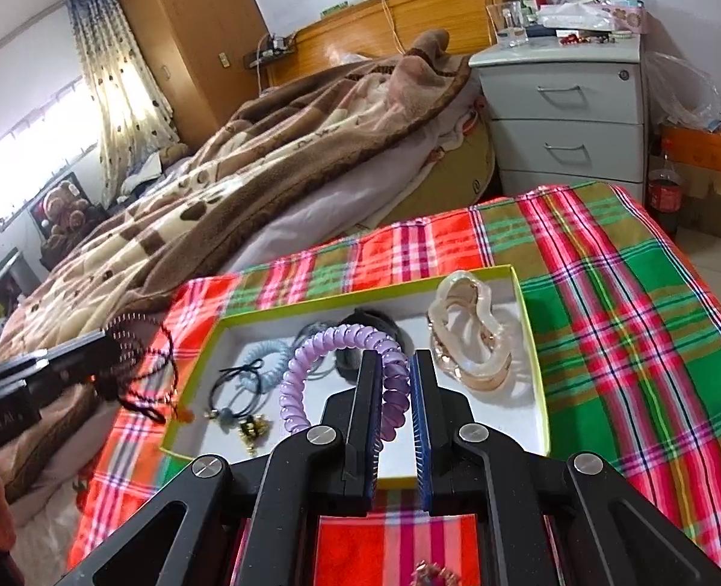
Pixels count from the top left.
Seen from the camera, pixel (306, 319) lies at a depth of 33 cm.
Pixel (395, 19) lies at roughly 112 cm from the camera.
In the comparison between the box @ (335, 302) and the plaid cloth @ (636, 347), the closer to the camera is the plaid cloth.
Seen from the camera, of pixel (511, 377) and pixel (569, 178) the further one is pixel (569, 178).
